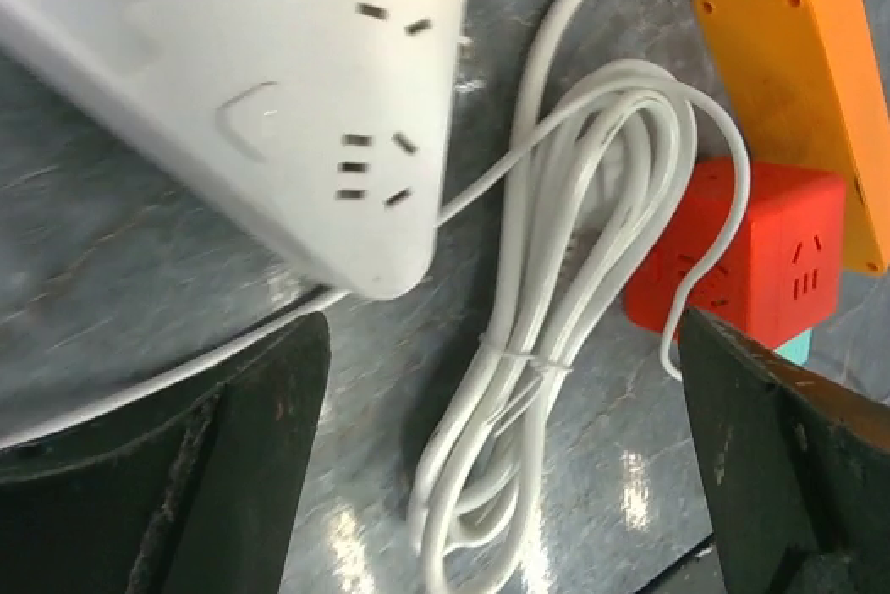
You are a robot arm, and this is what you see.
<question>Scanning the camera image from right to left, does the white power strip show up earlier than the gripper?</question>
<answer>No.</answer>
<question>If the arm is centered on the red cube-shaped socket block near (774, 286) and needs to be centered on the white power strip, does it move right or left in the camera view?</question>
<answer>Left.</answer>
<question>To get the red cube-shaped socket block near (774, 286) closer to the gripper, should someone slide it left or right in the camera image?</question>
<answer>Left.</answer>
